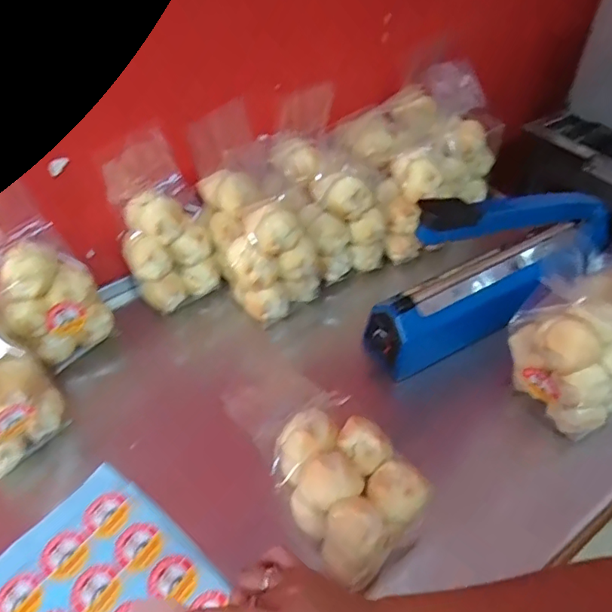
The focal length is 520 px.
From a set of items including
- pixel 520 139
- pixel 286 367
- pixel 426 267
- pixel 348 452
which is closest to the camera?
pixel 348 452

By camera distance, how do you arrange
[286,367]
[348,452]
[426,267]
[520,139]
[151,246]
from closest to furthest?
[348,452] → [286,367] → [151,246] → [426,267] → [520,139]

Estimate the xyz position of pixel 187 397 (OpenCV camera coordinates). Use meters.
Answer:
(-0.156, 0.120, 0.687)

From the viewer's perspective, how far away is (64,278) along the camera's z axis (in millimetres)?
602

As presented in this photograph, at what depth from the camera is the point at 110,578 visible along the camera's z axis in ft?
1.57

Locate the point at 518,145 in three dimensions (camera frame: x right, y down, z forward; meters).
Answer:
(0.394, -0.299, 0.972)

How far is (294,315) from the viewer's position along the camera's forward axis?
0.70 metres

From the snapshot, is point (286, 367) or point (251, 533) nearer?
point (286, 367)

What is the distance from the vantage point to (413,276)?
2.488 ft

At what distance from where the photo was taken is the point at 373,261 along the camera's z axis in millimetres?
725

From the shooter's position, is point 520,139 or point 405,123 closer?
point 405,123

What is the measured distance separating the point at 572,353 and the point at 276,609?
0.34m

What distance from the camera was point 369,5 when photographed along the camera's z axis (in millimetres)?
1091

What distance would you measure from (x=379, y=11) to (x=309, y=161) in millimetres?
583

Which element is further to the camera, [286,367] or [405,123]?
[405,123]

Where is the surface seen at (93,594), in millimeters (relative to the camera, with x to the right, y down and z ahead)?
(-192, 260, 472)

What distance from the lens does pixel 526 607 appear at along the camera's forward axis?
1.137ft

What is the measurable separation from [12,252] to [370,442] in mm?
442

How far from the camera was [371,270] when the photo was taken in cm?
74.9

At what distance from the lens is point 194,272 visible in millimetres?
690

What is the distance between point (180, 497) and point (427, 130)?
1.950 ft

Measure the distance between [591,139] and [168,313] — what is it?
755 mm

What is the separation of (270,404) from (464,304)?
0.831ft
